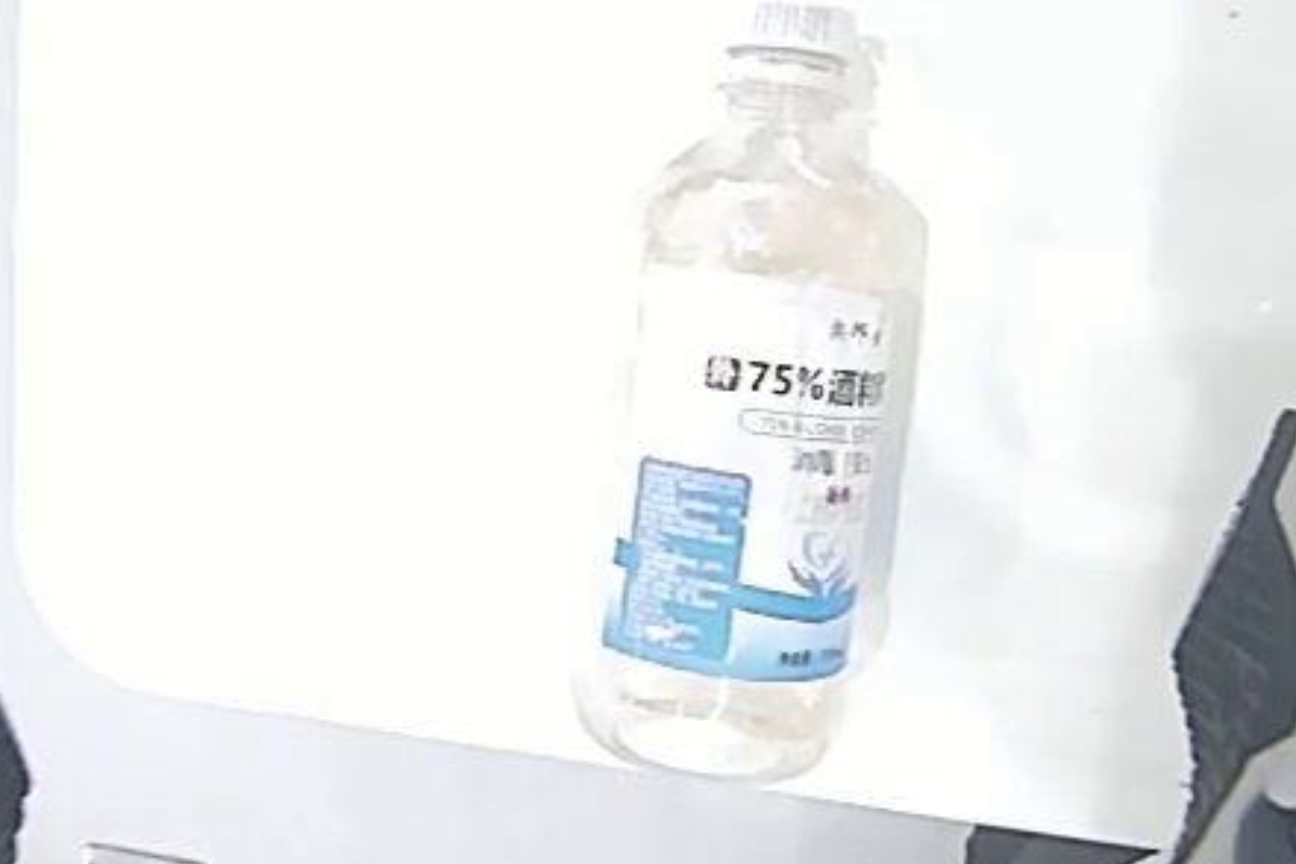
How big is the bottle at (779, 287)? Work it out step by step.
Physical span ≈ 17.8 cm
Edges: (710, 774), (819, 6)
Span in the image = √((819 - 710)² + (774 - 6)²) = 776 px
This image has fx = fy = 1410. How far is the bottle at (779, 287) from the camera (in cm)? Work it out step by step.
Distance = focal length × physical span / span in the image = 1410 × 17.8 / 776 = 32.3 cm
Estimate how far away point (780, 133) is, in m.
0.331
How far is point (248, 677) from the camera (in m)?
0.418
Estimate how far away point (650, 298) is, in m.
0.323
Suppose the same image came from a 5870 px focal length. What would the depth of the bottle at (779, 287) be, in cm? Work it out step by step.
Distance = focal length × physical span / span in the image = 5870 × 17.8 / 776 = 134.6 cm
